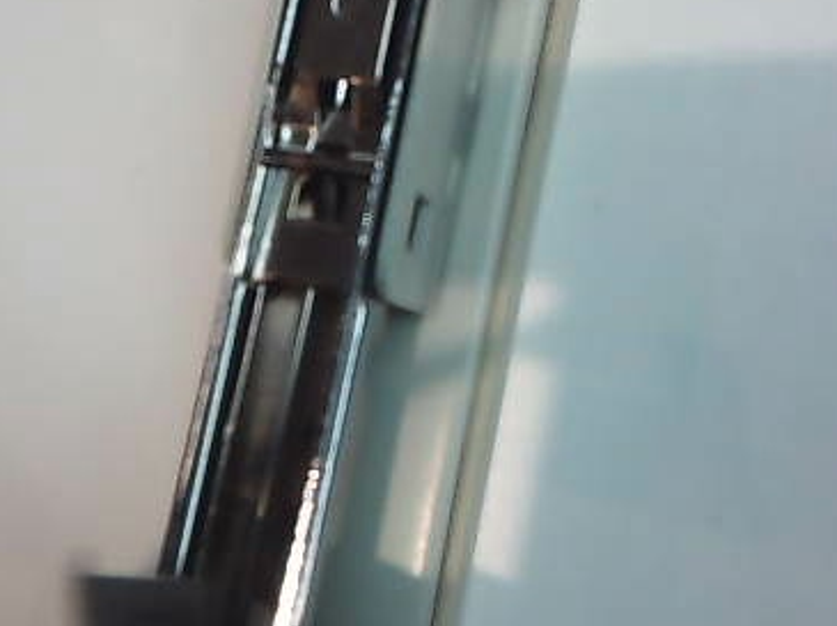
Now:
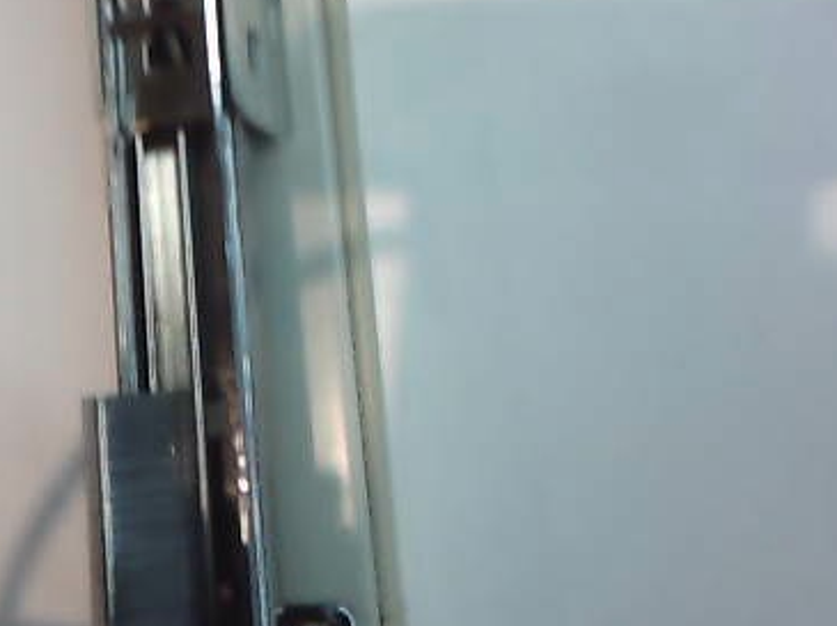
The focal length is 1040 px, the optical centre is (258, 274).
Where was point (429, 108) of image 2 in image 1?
[649, 286]
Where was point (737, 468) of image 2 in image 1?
out of view
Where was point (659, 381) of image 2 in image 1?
out of view
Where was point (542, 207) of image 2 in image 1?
[790, 427]
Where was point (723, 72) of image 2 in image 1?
out of view
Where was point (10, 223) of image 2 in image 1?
[138, 362]
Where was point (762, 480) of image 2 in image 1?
out of view
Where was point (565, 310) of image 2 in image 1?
[813, 563]
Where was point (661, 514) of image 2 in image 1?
out of view
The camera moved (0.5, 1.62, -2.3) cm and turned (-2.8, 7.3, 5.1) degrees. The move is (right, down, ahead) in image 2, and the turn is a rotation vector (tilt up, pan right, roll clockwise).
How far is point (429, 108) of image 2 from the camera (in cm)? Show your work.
In image 1: (649, 286)
Lens distortion: small
With the camera's turn undone = (649, 286) rotated by (2.8, -7.3, -5.1) degrees = (502, 208)
Shift in y = 208 - 108 = 100 px
Pixels from centre = 208 - 274 = -66 px
Depth = (focal length · move down - pixels from centre · move ahead) / shift = (1040 · 1.62 - (-66) · (-2.3)) / 100 = (1684.8 - 151.8) / 100 = 1533 / 100 = 15.3 cm
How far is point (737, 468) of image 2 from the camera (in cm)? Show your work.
In image 1: out of view, so can't triangulate
Estimated depth ≈ 14.1 cm
